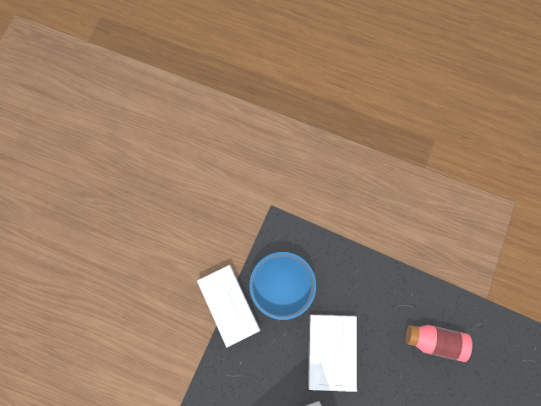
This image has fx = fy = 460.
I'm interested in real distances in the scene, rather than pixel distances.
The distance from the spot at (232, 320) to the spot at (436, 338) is 13 inches.
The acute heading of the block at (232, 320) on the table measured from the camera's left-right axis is 64 degrees.
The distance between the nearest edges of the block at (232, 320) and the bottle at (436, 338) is 9 inches.
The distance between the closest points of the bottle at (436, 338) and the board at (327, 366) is 3 inches.
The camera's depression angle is 78 degrees.
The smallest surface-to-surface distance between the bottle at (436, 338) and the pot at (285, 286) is 6 inches.
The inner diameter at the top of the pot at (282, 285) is 4 inches.
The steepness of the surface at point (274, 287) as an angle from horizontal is 0 degrees.
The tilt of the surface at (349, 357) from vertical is 90 degrees.
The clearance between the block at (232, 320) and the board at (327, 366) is 3 inches.
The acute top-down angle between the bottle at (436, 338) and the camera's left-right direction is 13 degrees.
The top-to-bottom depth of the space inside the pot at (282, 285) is 2 inches.
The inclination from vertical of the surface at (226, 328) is 90 degrees.
